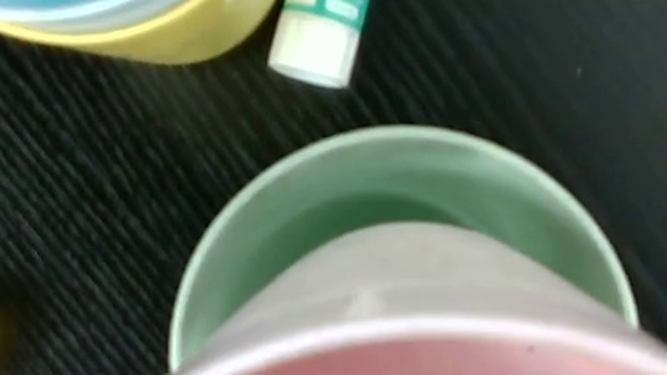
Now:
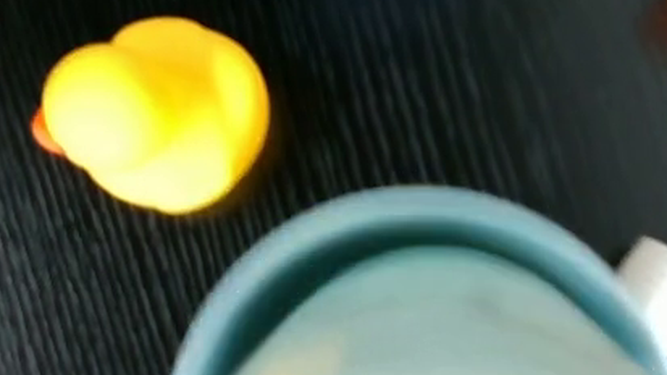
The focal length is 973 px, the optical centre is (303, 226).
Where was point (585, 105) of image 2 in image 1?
out of view
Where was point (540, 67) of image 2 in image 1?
out of view
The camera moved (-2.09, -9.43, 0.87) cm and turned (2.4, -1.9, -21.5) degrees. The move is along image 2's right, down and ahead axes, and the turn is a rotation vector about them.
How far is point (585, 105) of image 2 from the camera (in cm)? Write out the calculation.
Match in image 1: out of view, so can't triangulate
Estimated depth ≈ 24.7 cm
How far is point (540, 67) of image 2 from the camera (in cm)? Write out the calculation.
Match in image 1: out of view, so can't triangulate
Estimated depth ≈ 24.9 cm
